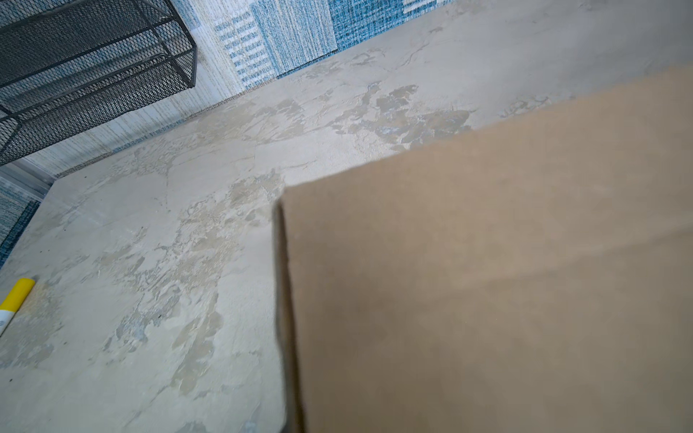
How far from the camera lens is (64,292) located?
28.4cm

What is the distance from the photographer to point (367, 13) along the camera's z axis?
0.456m

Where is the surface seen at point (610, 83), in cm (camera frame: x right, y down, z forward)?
(28.8, -12.1, 25.1)

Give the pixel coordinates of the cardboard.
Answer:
[487, 262]

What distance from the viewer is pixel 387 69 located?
1.226ft

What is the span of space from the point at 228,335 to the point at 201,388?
37mm

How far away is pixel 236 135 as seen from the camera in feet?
1.243

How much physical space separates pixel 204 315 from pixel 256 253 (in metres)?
0.068

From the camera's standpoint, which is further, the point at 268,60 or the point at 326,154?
the point at 268,60

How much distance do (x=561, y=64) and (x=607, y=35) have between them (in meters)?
0.073

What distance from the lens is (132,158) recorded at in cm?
42.6

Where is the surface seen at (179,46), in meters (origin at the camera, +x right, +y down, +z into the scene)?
(-0.243, -0.243, 0.386)

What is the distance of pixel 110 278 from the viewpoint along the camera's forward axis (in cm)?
27.9

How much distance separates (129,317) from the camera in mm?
241

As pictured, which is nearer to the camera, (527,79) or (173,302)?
(173,302)

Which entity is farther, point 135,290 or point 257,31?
point 257,31

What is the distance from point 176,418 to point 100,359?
10.8 centimetres

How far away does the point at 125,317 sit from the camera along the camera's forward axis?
24.3 centimetres
